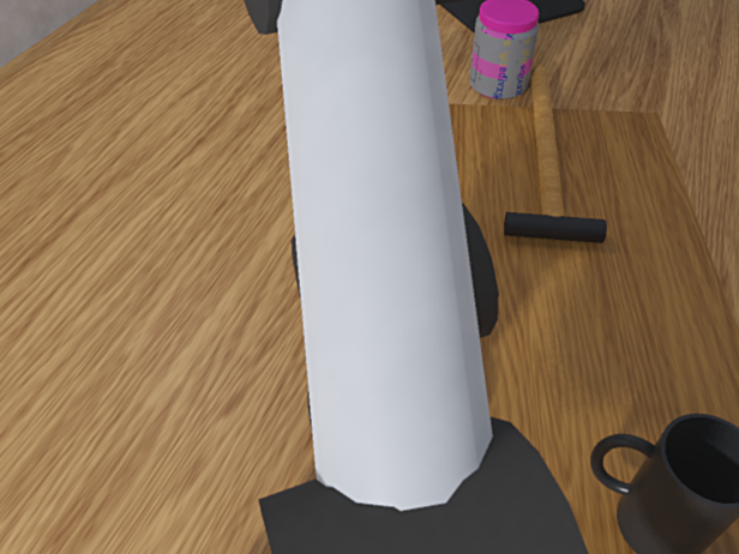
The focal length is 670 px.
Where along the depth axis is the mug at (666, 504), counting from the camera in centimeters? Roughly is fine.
The depth is 46 cm.
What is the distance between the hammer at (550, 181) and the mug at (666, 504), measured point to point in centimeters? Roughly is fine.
Close to 42 cm.
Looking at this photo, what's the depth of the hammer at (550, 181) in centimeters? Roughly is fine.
About 78 cm from the camera.
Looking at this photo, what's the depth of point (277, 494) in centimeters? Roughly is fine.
I'd say 30 cm.
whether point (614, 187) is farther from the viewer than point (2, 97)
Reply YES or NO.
NO
